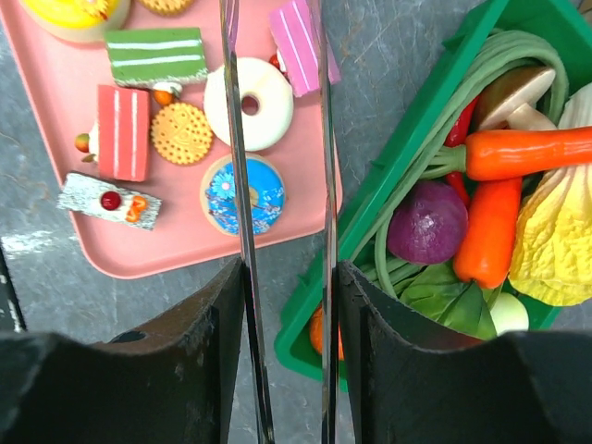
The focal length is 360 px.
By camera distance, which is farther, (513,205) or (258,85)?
(513,205)

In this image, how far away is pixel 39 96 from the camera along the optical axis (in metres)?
0.259

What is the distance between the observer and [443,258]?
301mm

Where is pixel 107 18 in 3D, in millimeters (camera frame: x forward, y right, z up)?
(242, -126, 139)

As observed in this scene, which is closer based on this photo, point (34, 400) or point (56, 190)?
point (34, 400)

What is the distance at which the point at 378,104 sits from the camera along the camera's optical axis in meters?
0.332

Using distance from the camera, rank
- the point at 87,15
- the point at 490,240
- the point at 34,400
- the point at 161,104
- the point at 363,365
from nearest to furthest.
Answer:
1. the point at 34,400
2. the point at 363,365
3. the point at 87,15
4. the point at 161,104
5. the point at 490,240

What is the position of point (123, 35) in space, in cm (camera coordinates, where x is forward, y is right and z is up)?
(24.5, -11.7, 12.8)

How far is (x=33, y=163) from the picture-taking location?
27.4 cm

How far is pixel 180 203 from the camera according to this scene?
0.996 feet

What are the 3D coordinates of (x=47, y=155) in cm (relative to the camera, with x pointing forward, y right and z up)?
(27.5, -18.9, 5.2)

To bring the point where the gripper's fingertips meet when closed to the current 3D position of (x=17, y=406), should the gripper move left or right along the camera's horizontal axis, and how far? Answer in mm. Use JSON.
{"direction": "left", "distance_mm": 22}

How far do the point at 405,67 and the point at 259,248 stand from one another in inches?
8.38

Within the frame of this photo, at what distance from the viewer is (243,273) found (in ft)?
0.449

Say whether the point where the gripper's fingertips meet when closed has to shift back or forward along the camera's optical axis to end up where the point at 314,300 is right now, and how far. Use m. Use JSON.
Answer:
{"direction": "forward", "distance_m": 0.138}

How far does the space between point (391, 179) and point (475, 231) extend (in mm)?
93

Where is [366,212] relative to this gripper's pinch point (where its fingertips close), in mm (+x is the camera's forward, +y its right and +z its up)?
(133, 58, 26)

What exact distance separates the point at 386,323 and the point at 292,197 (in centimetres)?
25.0

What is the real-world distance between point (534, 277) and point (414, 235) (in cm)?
8.9

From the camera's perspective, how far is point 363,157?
339 mm

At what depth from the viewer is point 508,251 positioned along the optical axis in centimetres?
30.0

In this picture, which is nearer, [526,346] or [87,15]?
[526,346]

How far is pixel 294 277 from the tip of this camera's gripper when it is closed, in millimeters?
201

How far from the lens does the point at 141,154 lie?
0.868ft

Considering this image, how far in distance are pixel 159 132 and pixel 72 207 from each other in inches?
3.26

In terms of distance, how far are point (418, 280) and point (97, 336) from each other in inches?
11.52

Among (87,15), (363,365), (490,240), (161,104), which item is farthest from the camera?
(490,240)
